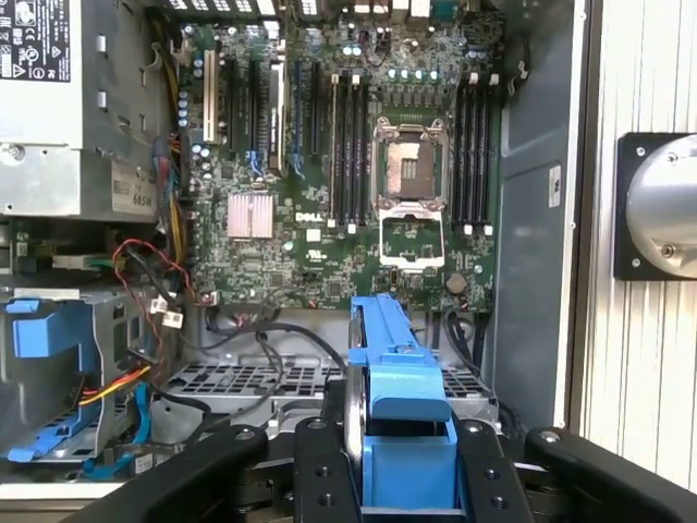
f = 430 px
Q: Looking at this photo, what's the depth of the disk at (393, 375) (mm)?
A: About 98 mm
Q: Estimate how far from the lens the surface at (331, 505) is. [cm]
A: About 7.7 cm
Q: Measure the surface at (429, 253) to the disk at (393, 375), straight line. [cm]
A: About 34.8 cm
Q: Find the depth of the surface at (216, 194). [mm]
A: About 425 mm
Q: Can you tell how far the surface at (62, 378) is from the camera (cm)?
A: About 36.8 cm
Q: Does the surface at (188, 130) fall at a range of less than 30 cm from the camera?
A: No
